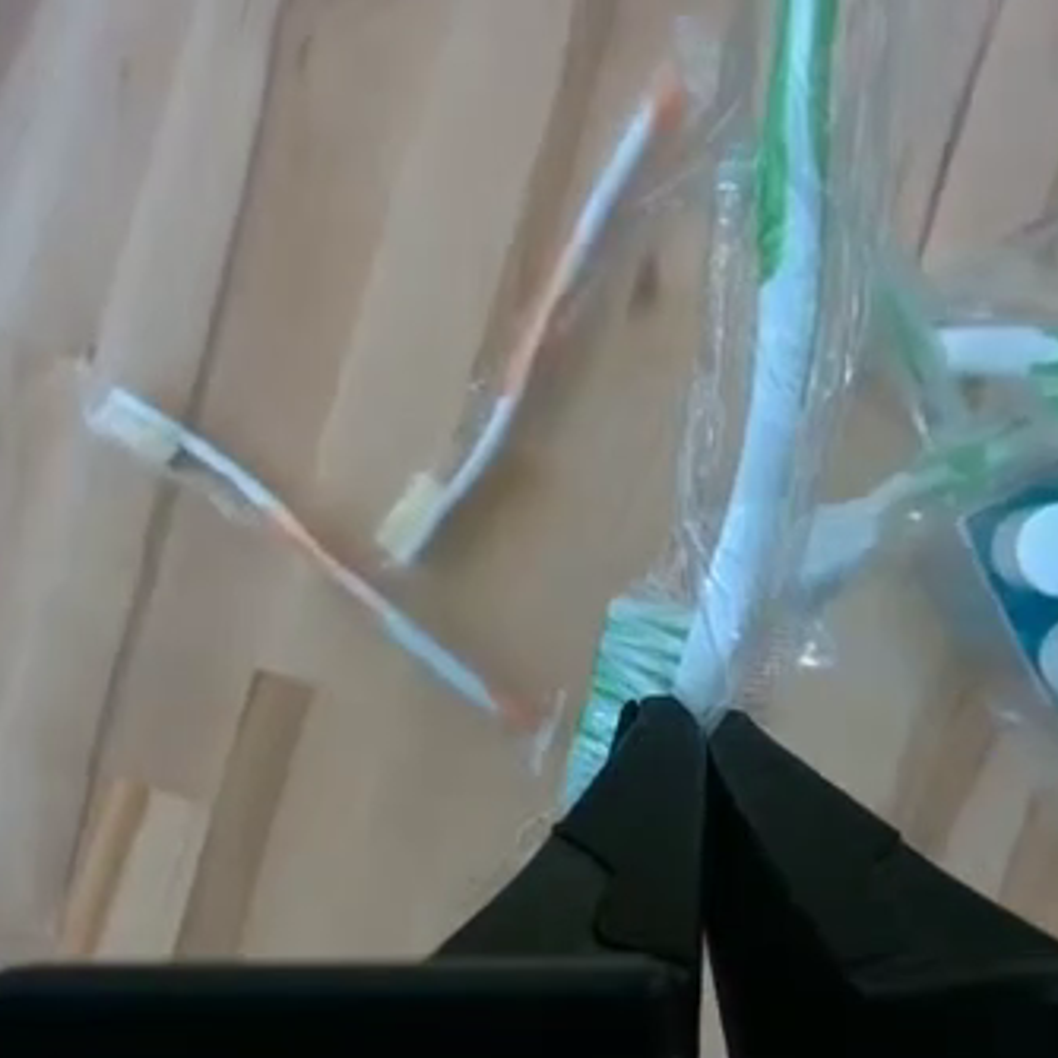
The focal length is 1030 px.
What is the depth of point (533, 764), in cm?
35.0
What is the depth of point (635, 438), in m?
0.344
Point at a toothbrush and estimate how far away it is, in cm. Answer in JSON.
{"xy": [125, 419], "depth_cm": 35.6}
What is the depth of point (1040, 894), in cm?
33.8
